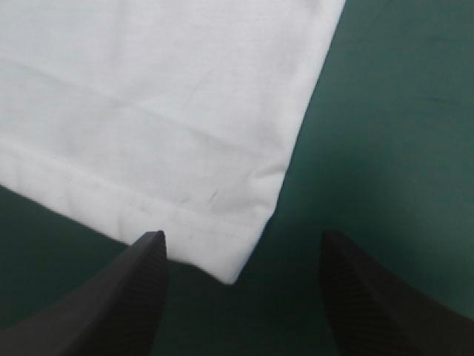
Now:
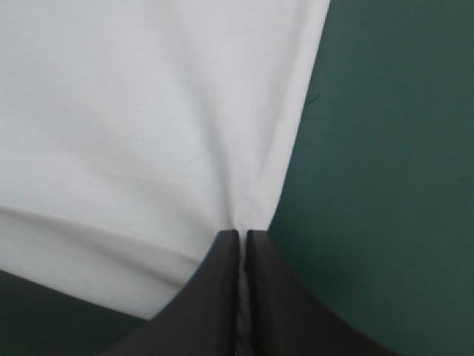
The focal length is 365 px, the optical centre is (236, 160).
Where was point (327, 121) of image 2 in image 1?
out of view
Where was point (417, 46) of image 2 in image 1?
out of view
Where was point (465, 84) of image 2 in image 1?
out of view
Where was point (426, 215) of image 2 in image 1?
out of view
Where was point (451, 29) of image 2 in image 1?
out of view
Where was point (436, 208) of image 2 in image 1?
out of view
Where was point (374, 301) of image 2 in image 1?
out of view
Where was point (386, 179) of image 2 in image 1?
out of view
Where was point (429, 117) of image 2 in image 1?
out of view
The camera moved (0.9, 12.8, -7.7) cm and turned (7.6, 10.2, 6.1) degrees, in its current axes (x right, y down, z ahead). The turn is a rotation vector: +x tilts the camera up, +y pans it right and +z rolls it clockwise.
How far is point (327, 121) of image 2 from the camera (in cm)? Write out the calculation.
Same point in image 1: out of view, so can't triangulate
Depth by eye: about 20.6 cm
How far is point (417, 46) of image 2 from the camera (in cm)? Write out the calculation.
Same point in image 1: out of view, so can't triangulate
Depth by eye: about 20.9 cm
